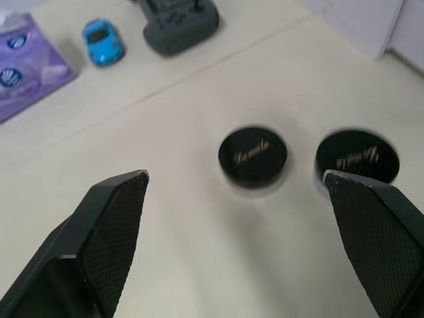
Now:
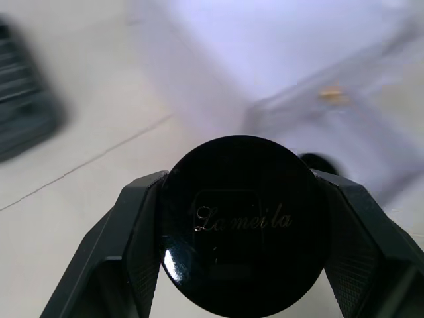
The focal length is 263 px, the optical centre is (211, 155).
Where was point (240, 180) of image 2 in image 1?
moved
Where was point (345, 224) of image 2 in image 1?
on the gripper
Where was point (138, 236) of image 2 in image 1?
on the gripper
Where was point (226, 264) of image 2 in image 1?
moved
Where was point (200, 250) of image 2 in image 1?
moved
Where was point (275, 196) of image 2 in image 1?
moved
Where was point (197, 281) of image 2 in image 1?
moved
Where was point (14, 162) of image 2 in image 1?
[193, 48]
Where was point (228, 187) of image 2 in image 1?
moved
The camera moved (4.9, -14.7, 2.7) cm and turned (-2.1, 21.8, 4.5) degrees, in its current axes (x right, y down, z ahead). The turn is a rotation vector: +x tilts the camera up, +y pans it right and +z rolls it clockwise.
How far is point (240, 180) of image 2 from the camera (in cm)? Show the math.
Same point in image 1: it moved, so can't triangulate
Depth by eye ~ 7.8 cm
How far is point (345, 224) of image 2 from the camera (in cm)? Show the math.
Same point in image 1: it moves with the camera, so can't triangulate
Depth by eye ~ 6.7 cm
